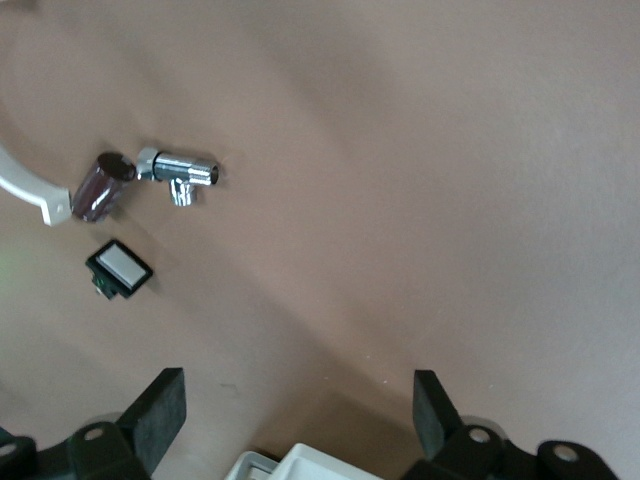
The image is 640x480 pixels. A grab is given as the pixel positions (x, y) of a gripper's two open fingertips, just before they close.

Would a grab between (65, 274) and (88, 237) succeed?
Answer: No

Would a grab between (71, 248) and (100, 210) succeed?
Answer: No

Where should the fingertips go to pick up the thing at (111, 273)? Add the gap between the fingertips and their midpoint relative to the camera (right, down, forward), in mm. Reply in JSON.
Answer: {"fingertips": [[97, 231], [158, 289]], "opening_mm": 76, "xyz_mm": [-182, 16, 361]}

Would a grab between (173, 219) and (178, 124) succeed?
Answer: Yes

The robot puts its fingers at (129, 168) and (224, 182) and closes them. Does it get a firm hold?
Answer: No

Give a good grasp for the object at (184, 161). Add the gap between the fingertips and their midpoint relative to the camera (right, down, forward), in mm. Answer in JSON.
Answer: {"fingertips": [[183, 141], [183, 210]], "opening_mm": 60, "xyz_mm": [-109, -52, 302]}

